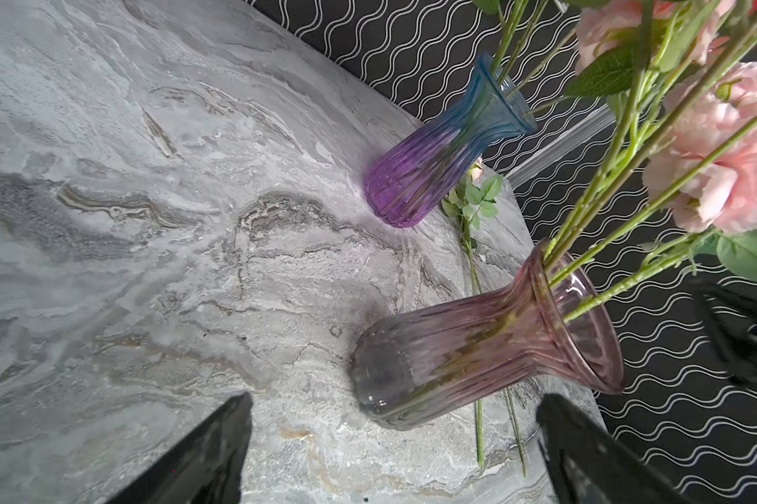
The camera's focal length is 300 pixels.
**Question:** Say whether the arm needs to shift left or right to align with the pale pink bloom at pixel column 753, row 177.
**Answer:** right

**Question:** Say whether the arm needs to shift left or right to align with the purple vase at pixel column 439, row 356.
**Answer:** right

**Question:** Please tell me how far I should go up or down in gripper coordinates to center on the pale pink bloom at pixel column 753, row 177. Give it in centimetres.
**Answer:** 4.6 up

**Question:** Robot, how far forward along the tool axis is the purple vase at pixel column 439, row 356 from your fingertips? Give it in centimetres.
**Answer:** 11.3

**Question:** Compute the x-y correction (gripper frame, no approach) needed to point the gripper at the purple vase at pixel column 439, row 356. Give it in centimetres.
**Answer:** 3.2 right and 9.4 down

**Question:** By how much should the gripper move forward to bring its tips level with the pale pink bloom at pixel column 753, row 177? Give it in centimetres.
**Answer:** 9.1

